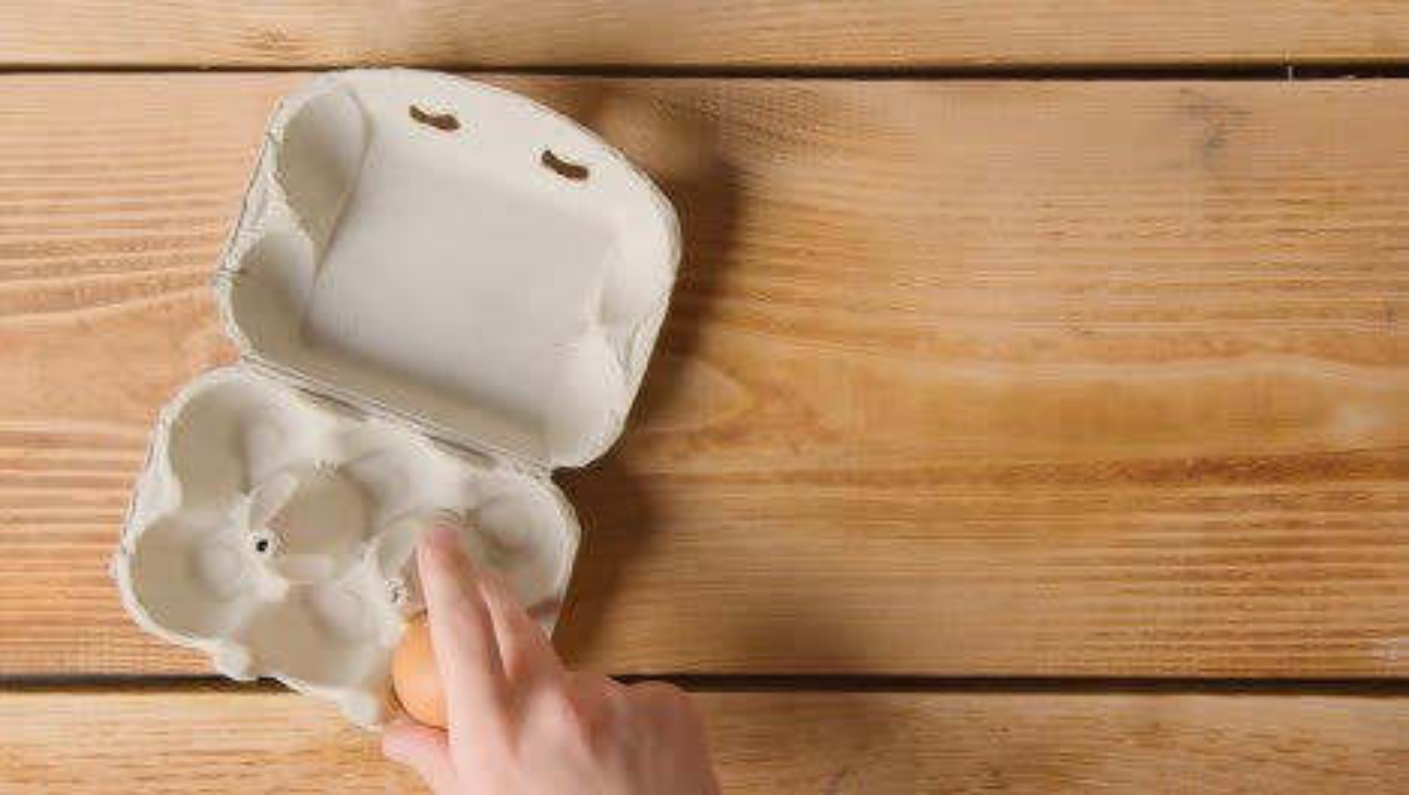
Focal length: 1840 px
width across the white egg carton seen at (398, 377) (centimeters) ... 14.9
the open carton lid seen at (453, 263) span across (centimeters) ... 15.0
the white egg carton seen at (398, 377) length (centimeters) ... 22.5
